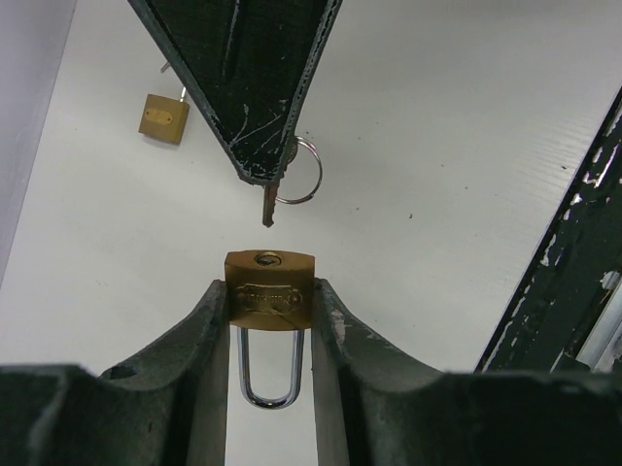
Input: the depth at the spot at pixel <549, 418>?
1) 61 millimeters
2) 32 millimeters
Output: 2
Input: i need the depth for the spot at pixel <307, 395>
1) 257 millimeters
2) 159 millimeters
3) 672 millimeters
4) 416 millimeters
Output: 4
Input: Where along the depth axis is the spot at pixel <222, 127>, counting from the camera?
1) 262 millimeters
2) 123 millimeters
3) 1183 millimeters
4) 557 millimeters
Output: 2
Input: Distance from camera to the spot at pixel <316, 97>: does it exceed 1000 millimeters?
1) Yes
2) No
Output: 2
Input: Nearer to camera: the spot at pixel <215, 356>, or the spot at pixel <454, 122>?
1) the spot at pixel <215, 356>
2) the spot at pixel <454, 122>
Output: 1
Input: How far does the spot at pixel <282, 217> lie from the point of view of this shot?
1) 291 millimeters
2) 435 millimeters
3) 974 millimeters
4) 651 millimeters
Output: 2
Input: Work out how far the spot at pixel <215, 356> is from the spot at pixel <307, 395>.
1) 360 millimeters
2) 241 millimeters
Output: 1
